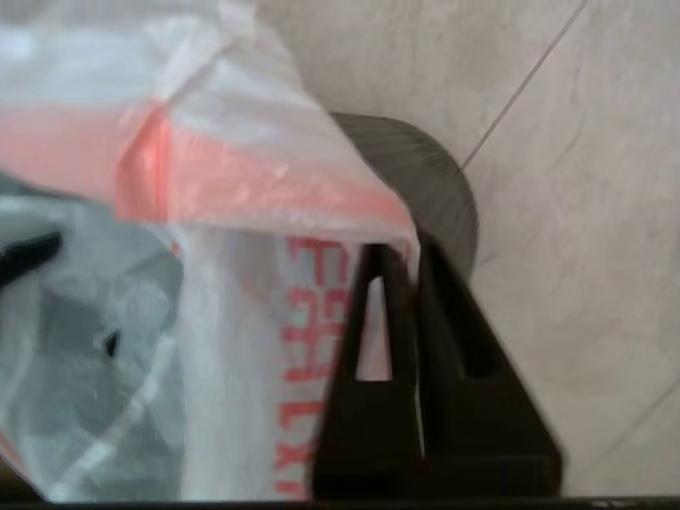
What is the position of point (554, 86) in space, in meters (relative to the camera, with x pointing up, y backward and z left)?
(0.140, -0.366, -0.178)

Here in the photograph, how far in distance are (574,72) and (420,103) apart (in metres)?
0.128

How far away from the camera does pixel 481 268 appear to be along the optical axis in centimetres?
42.2

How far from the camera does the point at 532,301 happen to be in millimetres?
420

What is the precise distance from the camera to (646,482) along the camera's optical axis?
45.3 cm

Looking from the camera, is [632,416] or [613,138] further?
[632,416]

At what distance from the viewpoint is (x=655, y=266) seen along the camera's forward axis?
38.7 cm

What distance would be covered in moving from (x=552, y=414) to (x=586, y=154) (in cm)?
26.1

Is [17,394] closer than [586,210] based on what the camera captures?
Yes

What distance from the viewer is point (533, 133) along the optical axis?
0.378 m

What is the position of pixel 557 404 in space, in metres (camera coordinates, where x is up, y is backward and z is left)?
(-0.152, -0.447, -0.221)

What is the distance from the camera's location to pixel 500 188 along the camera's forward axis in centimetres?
39.5

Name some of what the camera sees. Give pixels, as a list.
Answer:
- bin (437, 185)
- hem (265, 188)

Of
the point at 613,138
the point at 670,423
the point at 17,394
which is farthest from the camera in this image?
the point at 670,423

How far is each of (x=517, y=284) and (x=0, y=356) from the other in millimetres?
380

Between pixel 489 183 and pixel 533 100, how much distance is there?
0.076 metres

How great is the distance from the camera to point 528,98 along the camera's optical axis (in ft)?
1.223

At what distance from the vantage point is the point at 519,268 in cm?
41.2
